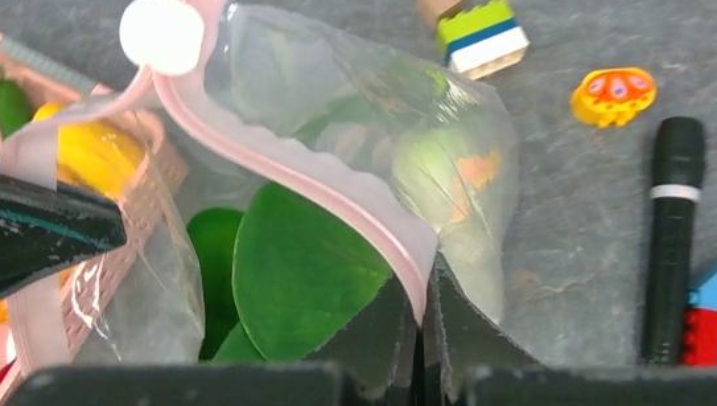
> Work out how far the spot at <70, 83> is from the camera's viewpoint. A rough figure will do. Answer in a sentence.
The z-distance from the camera to the spot at <70, 83> is 17 inches.
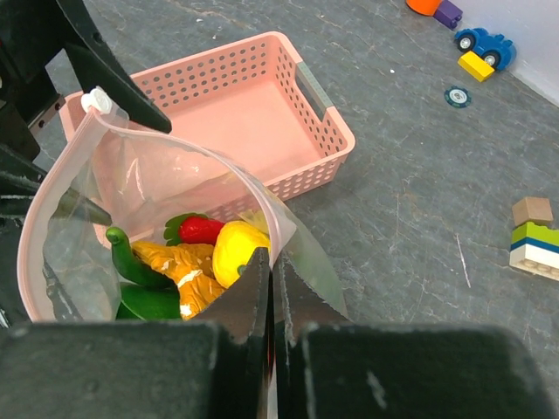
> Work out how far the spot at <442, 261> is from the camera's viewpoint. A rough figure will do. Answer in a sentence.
The z-distance from the camera to the spot at <442, 261> is 18 inches.
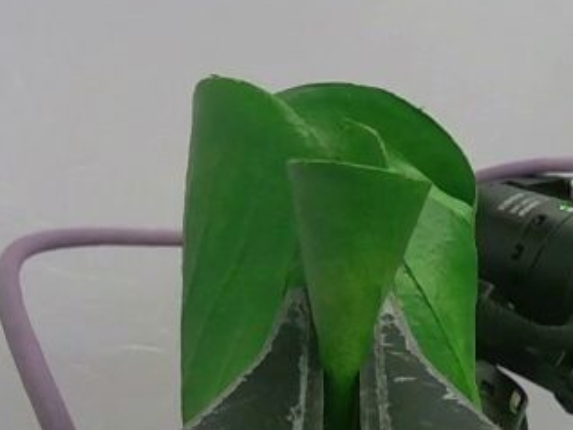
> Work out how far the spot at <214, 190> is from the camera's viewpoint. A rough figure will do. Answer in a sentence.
The z-distance from the camera to the spot at <214, 190> is 6 inches.
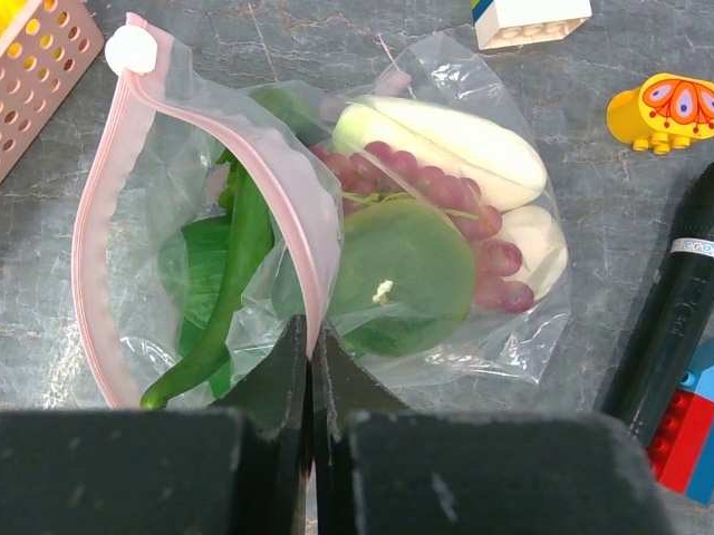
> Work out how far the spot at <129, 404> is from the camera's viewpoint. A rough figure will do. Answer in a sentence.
The z-distance from the camera to the spot at <129, 404> is 8 inches.
